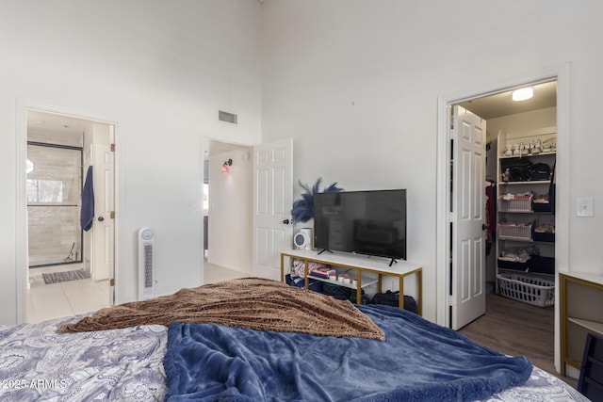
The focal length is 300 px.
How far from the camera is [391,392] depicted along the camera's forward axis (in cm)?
88

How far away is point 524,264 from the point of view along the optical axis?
3785 millimetres

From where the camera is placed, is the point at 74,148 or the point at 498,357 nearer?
the point at 498,357

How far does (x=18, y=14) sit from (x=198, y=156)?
2049 mm

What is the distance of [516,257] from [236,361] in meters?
4.15

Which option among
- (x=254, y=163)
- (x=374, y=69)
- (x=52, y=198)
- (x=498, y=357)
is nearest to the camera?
(x=498, y=357)

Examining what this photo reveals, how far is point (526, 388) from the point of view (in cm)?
98

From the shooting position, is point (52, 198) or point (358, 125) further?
point (52, 198)

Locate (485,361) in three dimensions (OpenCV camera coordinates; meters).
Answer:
(0.68, 0.59, 1.09)

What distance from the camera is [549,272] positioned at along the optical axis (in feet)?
12.0

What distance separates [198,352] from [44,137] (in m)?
6.71

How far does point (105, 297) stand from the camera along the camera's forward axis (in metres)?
3.75

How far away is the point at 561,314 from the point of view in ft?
6.72

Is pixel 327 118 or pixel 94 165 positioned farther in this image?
pixel 94 165

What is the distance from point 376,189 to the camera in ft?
10.4

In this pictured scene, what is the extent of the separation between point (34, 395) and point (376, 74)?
11.3 feet

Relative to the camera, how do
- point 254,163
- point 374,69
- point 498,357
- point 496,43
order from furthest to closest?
point 254,163
point 374,69
point 496,43
point 498,357

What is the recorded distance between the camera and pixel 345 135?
349 centimetres

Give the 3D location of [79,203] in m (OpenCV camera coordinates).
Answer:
(-4.45, 0.06, 5.94)

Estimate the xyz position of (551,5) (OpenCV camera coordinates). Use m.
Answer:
(1.84, -1.44, 2.18)

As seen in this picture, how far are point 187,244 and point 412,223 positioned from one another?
273cm

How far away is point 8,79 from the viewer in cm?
267

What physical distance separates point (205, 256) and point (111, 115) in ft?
11.9
